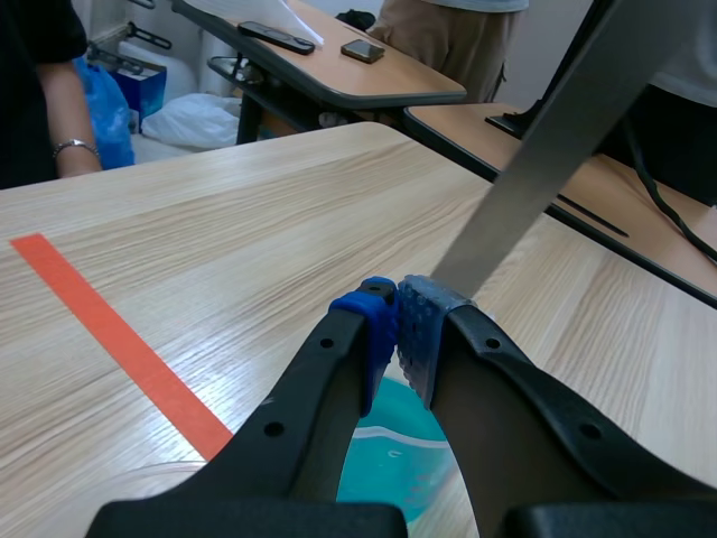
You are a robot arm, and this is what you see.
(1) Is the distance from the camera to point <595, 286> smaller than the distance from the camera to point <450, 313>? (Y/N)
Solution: N
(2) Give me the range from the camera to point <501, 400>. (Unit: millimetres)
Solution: about 78 millimeters
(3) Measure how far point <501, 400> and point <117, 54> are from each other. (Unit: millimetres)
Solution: about 2243 millimeters
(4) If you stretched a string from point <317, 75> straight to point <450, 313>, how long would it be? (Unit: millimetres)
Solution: about 818 millimeters
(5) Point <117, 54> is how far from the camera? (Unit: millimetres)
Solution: about 1816 millimeters
